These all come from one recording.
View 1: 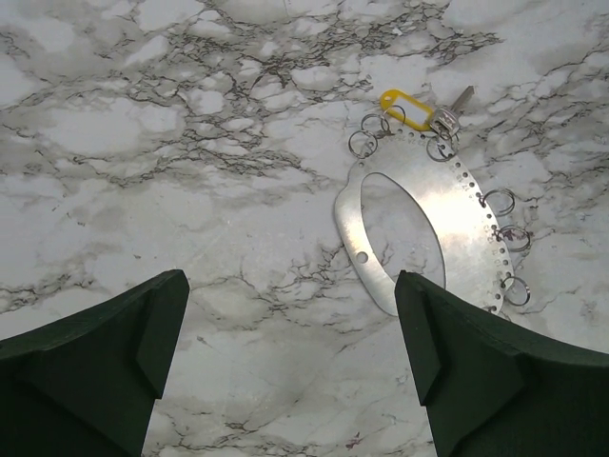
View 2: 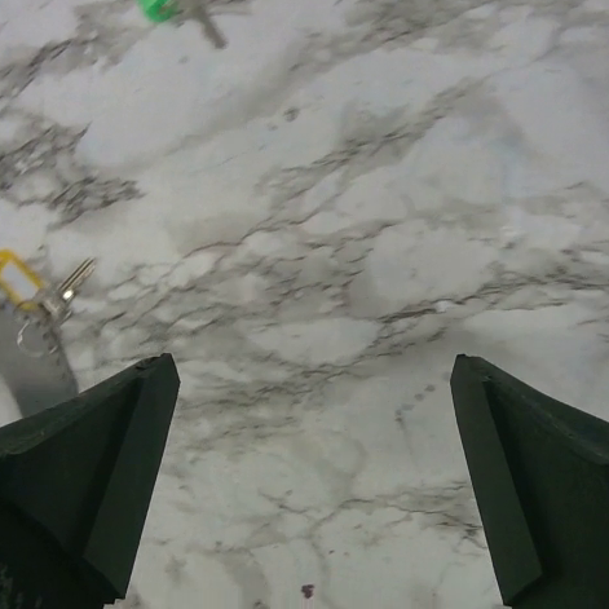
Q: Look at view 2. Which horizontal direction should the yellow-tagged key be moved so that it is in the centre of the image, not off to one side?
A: right
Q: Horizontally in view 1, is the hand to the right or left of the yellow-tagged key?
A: left
